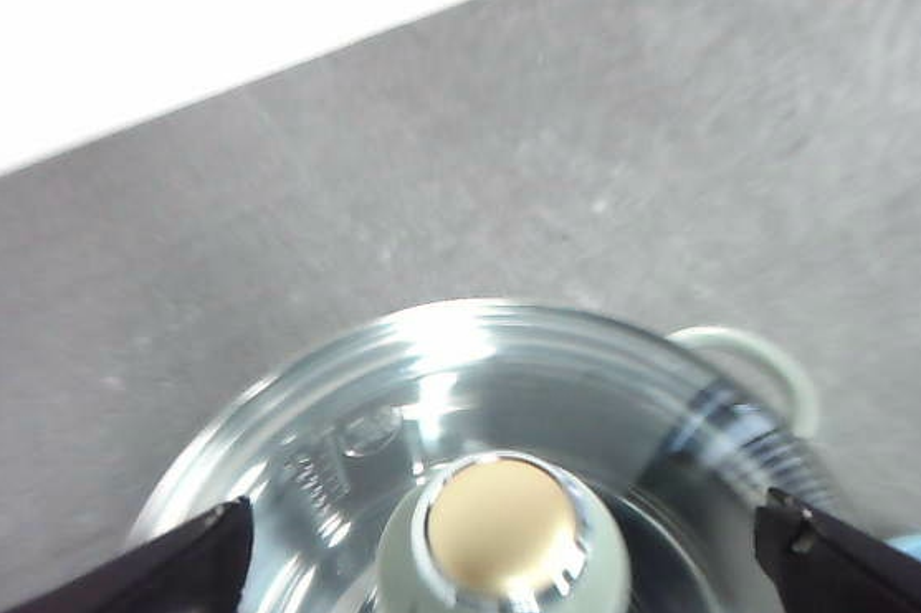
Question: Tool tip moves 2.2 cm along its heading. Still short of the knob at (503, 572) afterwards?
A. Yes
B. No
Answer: A

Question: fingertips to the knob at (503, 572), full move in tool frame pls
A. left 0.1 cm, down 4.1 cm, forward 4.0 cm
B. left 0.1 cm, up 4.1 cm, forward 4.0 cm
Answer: A

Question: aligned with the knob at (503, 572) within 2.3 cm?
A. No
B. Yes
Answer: A

